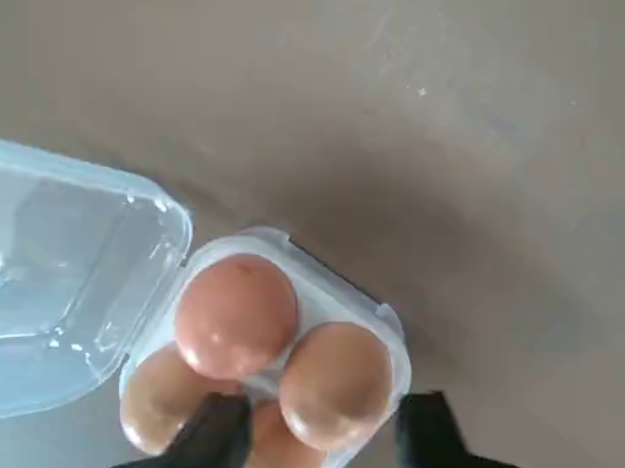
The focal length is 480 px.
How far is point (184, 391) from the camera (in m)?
0.18
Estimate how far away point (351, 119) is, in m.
0.20
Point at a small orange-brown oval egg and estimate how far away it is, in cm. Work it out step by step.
Position in the image: (335, 386)
Edge pixels: (313, 446), (359, 326)
Span in the image = sqrt((359 - 313)^2 + (446 - 326)^2) = 129 px
Actual span ≈ 4.7 cm
Depth = focal length * actual span / span in the image = 480 * 4.7 / 129 = 17.5 cm
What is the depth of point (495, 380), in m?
0.22
